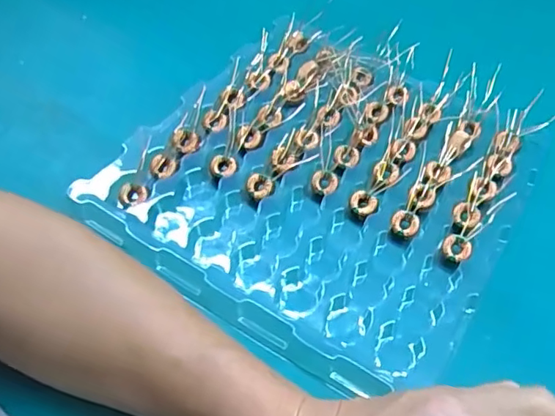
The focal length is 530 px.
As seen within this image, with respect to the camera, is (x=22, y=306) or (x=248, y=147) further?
(x=248, y=147)

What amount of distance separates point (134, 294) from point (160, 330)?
26mm

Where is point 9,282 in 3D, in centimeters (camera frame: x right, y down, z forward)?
(-14.5, 4.0, 30.1)

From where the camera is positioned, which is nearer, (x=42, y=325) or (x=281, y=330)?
(x=42, y=325)

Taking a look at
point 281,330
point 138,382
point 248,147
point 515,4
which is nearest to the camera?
point 138,382

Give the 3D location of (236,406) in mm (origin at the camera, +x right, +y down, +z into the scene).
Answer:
(-20, 101, 272)

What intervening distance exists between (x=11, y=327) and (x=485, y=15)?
42.21 inches

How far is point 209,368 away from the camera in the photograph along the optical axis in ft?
0.921

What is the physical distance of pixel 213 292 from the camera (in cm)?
36.0

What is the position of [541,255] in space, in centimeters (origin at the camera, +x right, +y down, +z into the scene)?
(20.1, 3.7, 39.3)

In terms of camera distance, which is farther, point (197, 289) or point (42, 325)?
point (197, 289)

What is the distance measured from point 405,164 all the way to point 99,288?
25.1cm

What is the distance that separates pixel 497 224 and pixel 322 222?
0.427ft

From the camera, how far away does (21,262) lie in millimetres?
303

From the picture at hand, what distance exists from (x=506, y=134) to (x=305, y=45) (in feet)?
0.676

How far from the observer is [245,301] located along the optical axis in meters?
0.352

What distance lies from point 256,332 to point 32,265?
140mm

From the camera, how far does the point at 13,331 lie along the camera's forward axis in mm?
299

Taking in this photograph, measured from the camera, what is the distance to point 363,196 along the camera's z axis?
405mm

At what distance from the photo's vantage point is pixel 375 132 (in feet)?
1.476

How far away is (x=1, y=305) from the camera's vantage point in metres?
0.299

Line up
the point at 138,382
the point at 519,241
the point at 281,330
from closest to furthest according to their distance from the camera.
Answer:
the point at 138,382 → the point at 281,330 → the point at 519,241

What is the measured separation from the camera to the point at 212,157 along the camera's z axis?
425mm
